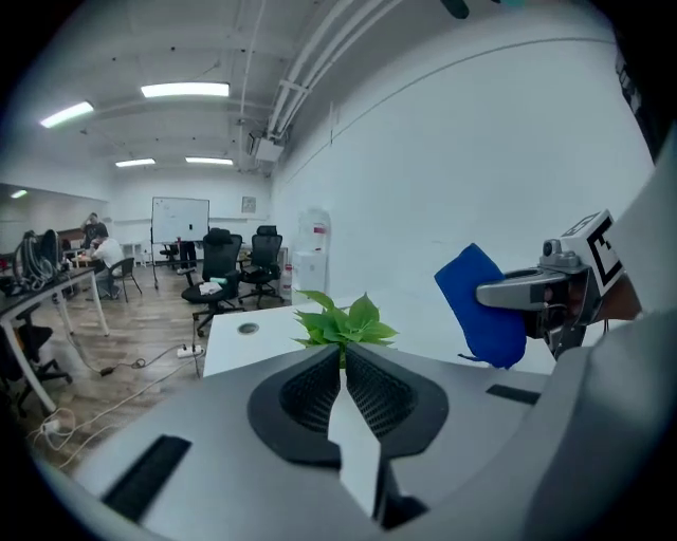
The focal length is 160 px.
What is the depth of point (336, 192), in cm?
152.5
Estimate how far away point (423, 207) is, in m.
0.800
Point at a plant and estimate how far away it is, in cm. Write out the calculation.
Position in the image: (343, 317)
Opposite edges: (305, 327), (396, 333)
Size in the image = sqrt((396 - 305)^2 + (333 - 327)^2) = 91 px
Real size: about 14.1 cm
Distance = focal length * real size / size in the image = 160 * 14.1 / 91 = 24.8 cm
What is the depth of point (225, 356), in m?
0.297
